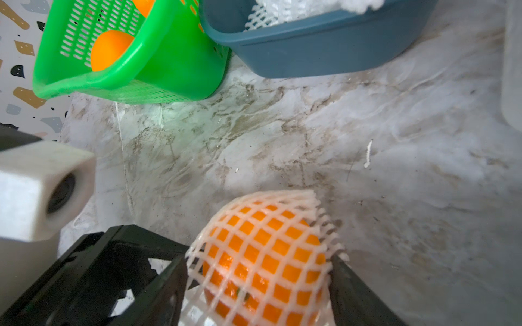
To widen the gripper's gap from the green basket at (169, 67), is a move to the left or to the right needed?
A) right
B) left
A
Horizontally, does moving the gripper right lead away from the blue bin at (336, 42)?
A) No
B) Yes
A
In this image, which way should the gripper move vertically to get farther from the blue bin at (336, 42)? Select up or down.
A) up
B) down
B
